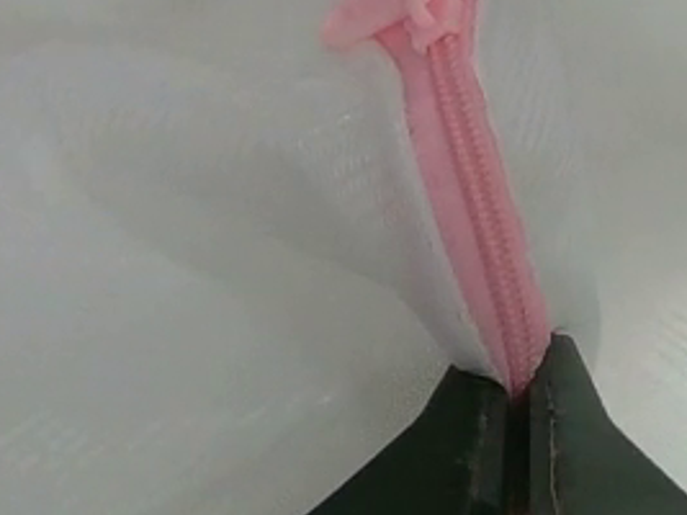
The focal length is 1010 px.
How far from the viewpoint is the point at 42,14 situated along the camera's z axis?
32.8 cm

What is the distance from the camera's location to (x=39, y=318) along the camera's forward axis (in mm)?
307

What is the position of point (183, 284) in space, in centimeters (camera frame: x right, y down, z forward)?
(-4.5, 0.8, 30.7)

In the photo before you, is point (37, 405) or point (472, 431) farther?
point (37, 405)

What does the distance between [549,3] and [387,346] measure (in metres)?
0.124

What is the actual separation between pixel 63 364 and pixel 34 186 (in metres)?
0.055

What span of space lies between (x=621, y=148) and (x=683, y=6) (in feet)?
0.182

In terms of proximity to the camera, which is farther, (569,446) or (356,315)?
(356,315)

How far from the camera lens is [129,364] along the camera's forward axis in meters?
0.301

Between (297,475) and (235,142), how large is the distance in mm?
99

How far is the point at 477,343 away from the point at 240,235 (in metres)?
0.183

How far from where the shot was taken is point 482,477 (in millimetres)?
91

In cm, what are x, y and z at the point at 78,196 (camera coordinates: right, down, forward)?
(-7.8, -1.8, 31.6)

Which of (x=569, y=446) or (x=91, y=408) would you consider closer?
(x=569, y=446)

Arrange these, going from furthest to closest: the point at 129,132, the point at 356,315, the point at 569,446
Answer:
1. the point at 129,132
2. the point at 356,315
3. the point at 569,446

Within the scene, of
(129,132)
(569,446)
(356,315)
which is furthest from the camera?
(129,132)

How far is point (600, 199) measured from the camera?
30.3cm

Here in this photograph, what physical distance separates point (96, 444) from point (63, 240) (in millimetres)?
61

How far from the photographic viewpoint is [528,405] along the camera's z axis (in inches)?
4.50

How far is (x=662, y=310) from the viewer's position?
29.4 cm

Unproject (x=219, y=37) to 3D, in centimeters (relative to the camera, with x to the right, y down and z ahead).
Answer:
(-3.7, -6.8, 32.0)

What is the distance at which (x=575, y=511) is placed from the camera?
8.1cm

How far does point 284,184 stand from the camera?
0.303 meters
